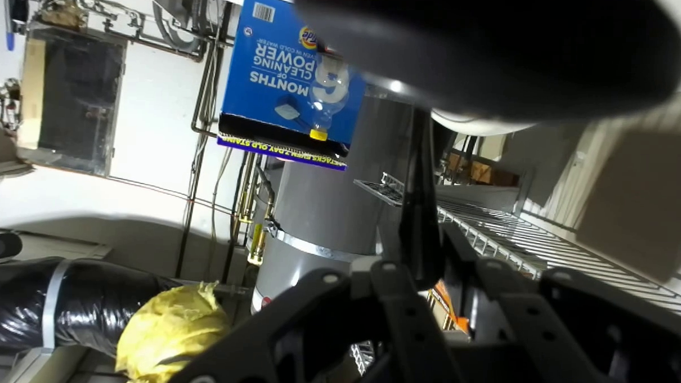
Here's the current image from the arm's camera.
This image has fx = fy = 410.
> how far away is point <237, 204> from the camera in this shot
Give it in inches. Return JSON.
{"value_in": 96.3}
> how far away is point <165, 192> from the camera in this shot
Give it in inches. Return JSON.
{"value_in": 94.9}
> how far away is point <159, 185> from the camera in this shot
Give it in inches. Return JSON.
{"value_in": 94.6}
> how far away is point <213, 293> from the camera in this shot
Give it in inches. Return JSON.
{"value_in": 84.4}
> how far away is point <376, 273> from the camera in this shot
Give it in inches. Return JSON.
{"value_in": 4.9}
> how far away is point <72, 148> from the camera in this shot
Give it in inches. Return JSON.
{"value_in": 91.6}
